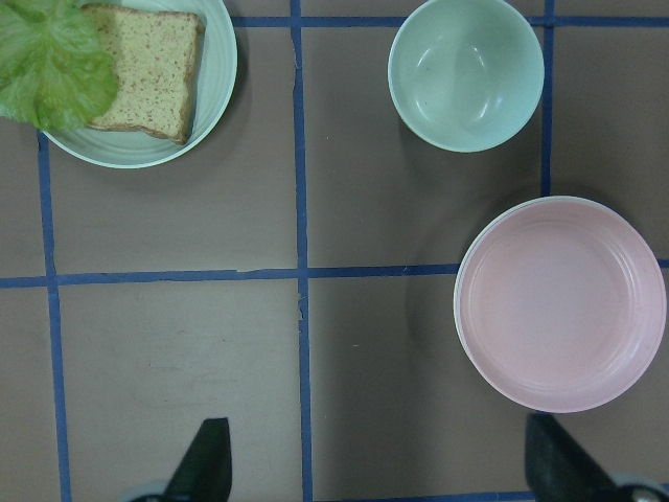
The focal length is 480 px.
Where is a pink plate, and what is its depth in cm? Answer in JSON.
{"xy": [560, 298], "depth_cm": 48.5}
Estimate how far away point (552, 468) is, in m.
0.128
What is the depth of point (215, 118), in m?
0.439
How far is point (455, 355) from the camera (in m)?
0.491
